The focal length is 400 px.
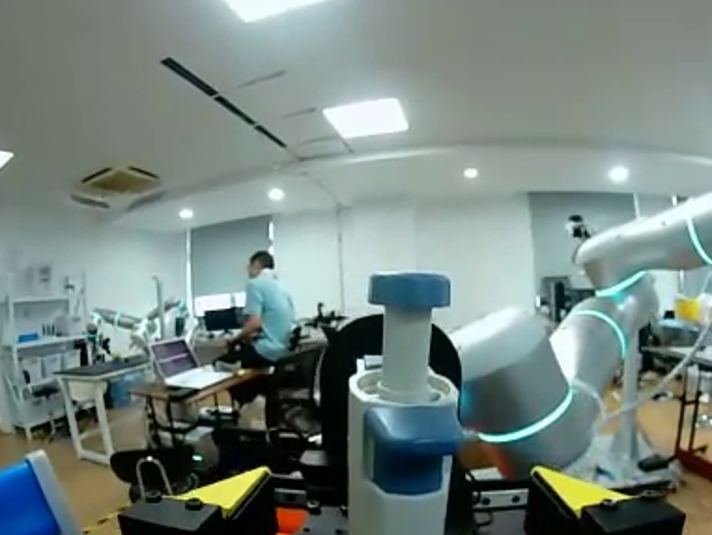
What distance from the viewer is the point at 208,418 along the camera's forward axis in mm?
2764

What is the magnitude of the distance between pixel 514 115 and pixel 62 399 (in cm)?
529.3

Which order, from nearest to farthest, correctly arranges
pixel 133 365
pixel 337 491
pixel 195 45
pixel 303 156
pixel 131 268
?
1. pixel 337 491
2. pixel 195 45
3. pixel 133 365
4. pixel 303 156
5. pixel 131 268

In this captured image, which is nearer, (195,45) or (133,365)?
(195,45)

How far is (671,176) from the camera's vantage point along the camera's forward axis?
3654 millimetres

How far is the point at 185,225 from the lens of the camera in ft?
18.433

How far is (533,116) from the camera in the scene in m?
3.003

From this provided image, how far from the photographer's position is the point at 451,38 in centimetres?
203.2

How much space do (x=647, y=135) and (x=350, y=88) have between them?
9.148 ft

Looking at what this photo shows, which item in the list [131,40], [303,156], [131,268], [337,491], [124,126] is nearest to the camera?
[337,491]

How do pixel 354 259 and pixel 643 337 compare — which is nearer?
pixel 643 337

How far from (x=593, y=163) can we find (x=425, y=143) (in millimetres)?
1883

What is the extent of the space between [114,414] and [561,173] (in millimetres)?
5984

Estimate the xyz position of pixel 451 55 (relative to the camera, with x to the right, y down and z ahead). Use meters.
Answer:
(0.556, -1.371, 2.215)

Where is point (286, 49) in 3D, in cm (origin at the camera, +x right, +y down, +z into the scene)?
(-43.8, -131.7, 210.4)

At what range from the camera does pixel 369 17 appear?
72.97 inches

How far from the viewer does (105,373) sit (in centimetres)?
258.8

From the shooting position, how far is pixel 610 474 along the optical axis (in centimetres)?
163.6

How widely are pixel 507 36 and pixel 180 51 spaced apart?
1.881m

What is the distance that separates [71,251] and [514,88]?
5.127 meters

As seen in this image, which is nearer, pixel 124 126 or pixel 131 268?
pixel 124 126

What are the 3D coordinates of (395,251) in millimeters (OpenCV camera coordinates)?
(515, -212, 5233)

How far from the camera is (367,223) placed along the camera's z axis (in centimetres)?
533.5
